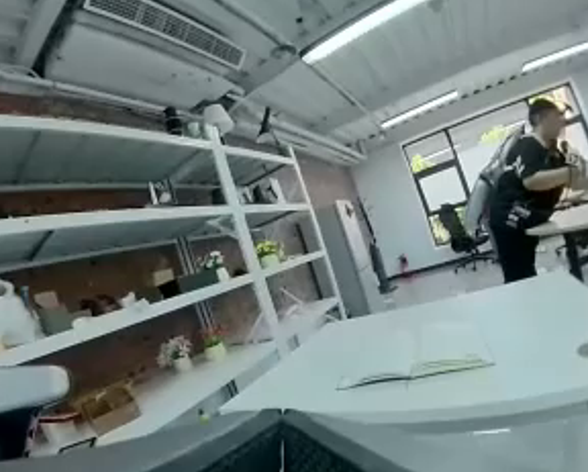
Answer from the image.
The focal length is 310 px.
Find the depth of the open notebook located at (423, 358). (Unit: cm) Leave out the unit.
54.8
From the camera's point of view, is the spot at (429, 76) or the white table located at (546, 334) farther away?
spot at (429, 76)
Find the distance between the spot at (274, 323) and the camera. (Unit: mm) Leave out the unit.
1772
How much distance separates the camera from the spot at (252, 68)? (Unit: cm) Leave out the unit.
287.0
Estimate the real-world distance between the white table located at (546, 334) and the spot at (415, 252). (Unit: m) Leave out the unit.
5.500
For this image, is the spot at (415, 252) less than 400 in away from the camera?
yes
